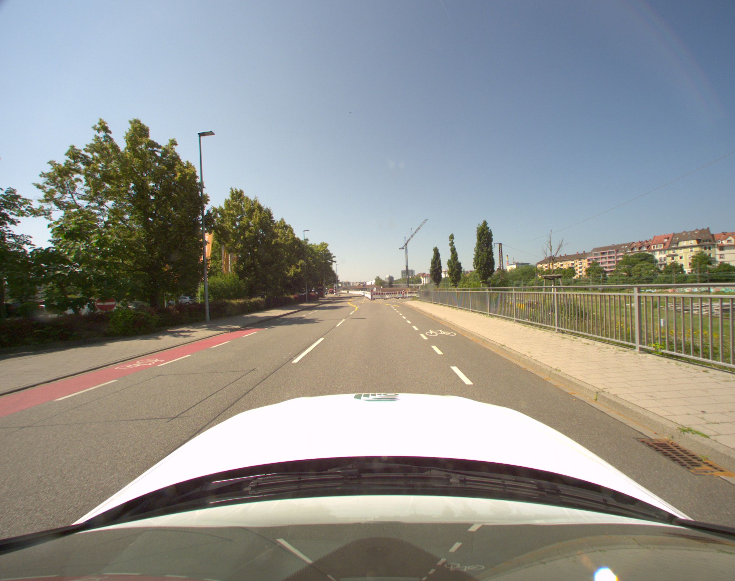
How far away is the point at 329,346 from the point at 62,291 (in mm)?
11924

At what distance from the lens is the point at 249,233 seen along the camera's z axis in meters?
26.6

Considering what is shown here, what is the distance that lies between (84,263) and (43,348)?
3.10 metres

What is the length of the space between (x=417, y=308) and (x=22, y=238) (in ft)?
70.2

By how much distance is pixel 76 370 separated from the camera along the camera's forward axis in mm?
6185

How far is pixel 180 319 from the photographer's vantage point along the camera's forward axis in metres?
13.3

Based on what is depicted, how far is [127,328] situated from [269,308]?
14387mm

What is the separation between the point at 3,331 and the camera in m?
8.84

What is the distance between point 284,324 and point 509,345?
419 inches

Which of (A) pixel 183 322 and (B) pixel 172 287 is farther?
(B) pixel 172 287

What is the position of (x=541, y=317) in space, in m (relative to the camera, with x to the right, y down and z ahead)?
(6.28, 1.06, 10.20)

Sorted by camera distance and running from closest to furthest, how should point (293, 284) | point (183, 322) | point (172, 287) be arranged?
point (183, 322) < point (172, 287) < point (293, 284)

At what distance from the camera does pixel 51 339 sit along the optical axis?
9.39 m

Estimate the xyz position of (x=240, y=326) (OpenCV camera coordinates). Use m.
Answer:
(-6.36, 1.80, 13.25)

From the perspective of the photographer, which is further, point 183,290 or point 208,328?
point 183,290

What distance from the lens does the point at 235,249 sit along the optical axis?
75.7 ft

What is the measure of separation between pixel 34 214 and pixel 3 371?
11.0 m

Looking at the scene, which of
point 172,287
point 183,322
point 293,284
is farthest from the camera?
point 293,284

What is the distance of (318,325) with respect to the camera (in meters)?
12.6

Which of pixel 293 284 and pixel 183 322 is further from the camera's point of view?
pixel 293 284

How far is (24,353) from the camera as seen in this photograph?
877 cm

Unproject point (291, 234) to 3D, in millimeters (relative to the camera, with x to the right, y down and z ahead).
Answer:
(-11408, -7642, 38889)

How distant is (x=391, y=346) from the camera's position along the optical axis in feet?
24.2
